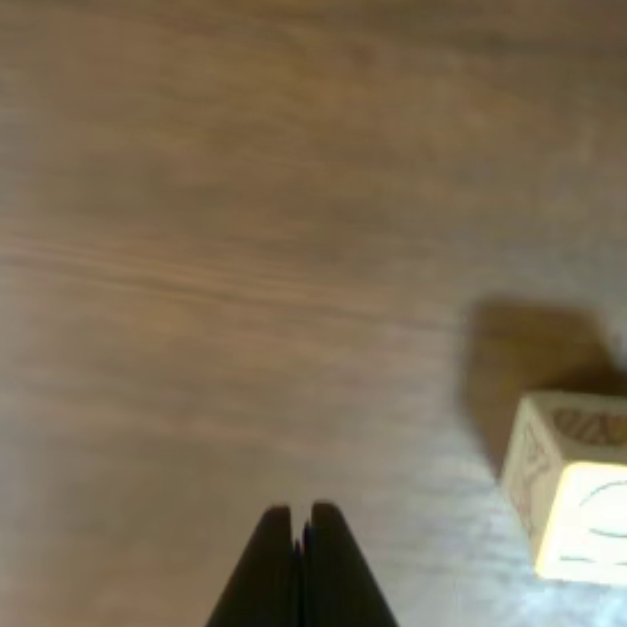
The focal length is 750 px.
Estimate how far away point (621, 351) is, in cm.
17.7
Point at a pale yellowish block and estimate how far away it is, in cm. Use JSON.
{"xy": [598, 481], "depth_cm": 15.4}
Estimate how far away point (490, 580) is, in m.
0.200
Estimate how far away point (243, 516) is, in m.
0.191
